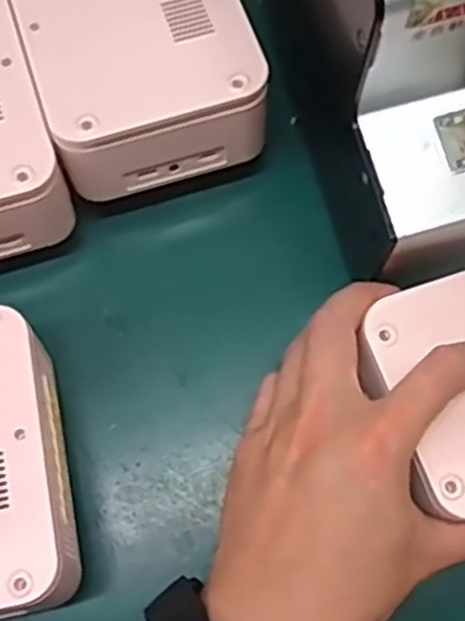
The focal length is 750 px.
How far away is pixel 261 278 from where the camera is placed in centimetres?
38.1

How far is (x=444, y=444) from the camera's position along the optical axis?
0.967 ft

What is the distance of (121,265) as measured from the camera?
0.381m

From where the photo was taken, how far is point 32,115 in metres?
0.339

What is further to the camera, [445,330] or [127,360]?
[127,360]

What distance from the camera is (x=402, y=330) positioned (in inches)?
12.20

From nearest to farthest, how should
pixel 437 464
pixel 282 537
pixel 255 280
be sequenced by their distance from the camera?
pixel 282 537, pixel 437 464, pixel 255 280

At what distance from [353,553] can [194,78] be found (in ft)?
0.694

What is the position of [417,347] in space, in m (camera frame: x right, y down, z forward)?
(0.077, 0.015, 0.309)

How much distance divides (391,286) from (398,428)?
8.2 cm

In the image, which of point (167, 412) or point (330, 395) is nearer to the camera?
point (330, 395)

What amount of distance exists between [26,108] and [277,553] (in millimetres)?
218

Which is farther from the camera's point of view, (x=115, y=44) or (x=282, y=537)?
(x=115, y=44)

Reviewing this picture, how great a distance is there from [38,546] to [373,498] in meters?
0.131

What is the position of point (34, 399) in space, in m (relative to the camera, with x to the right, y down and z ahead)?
(-0.082, 0.037, 0.310)

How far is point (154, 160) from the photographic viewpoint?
1.164 feet

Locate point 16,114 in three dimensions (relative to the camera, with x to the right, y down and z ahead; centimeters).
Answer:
(-9.2, -8.3, 34.0)

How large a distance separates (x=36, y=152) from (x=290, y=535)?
0.192m

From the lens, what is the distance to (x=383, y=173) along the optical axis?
30.6 cm

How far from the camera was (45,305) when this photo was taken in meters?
0.373

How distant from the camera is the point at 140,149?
0.346 meters

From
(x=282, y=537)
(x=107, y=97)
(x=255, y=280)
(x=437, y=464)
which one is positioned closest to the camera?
(x=282, y=537)

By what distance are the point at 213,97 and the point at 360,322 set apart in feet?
0.380
